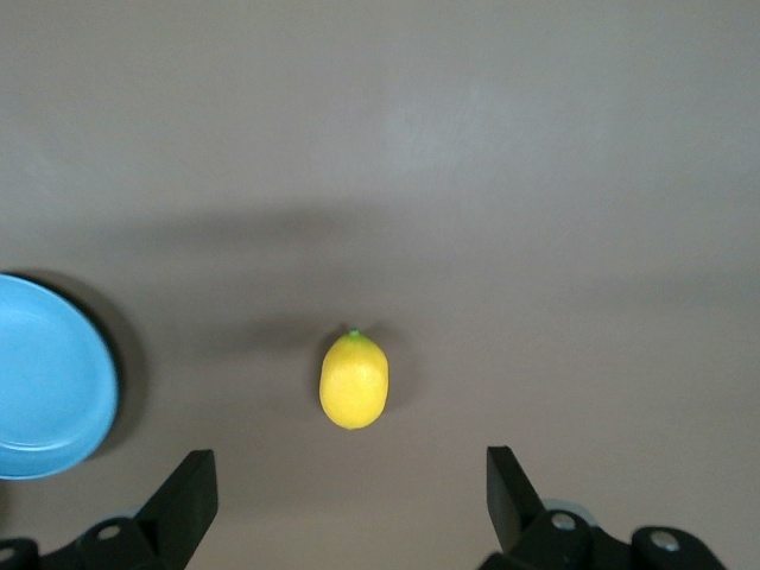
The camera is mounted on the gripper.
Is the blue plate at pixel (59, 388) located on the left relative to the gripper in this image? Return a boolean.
true

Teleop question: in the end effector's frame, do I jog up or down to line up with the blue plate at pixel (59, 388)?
down

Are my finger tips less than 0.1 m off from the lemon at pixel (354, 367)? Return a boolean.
false

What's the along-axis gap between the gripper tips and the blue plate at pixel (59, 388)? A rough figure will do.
approximately 0.26 m

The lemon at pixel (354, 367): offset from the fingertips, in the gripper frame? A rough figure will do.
left by 0.01 m, down by 0.03 m, forward by 0.21 m

